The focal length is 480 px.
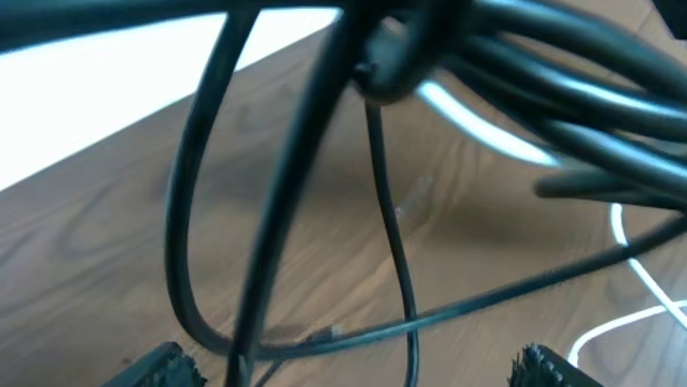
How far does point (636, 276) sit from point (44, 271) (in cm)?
59.5

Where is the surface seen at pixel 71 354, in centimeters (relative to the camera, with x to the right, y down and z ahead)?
(-21.1, 12.4, 36.8)

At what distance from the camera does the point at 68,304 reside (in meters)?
0.396

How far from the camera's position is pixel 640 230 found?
1.872ft

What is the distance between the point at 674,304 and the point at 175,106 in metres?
0.616

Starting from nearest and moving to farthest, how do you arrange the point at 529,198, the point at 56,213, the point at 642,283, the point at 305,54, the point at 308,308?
the point at 308,308
the point at 56,213
the point at 642,283
the point at 529,198
the point at 305,54

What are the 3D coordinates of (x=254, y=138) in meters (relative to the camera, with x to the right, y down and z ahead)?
(-0.107, -0.065, 0.576)

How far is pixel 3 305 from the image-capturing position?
0.387 metres

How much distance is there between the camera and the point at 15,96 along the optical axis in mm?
431

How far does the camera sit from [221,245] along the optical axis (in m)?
0.461

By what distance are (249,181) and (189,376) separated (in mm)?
438

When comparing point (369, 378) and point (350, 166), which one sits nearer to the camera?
point (369, 378)

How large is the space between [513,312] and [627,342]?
118 millimetres

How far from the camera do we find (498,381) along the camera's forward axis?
40.6 centimetres

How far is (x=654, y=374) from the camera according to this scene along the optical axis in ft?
1.425

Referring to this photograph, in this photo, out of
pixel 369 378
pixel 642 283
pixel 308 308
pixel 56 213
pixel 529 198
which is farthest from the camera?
pixel 529 198

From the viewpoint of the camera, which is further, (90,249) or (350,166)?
(350,166)

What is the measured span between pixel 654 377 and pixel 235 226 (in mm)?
427

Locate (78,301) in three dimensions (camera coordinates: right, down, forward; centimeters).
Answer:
(-22.1, 9.0, 39.9)

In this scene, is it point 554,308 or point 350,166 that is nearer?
point 554,308

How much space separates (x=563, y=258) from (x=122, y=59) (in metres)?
0.519

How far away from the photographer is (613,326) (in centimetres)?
46.6

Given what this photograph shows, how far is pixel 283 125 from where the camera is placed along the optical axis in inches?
23.64
